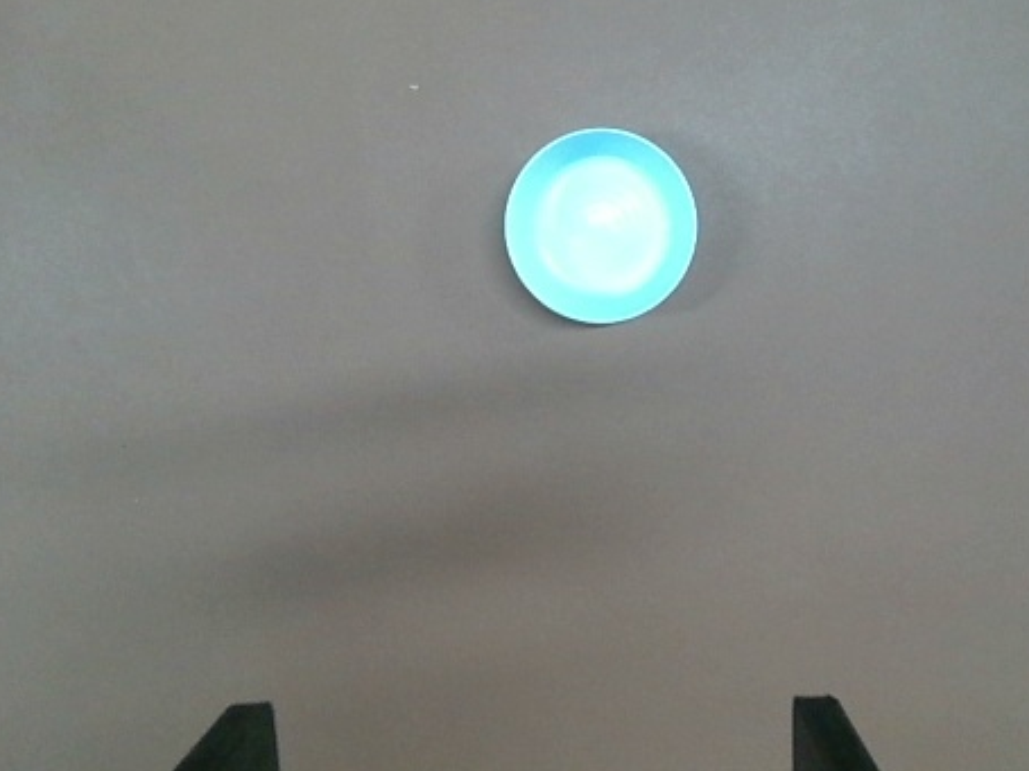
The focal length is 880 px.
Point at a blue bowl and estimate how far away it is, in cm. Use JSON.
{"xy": [600, 227], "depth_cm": 58.0}
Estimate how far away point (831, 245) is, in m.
0.59
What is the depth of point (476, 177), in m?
0.59
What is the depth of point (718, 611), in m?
0.64
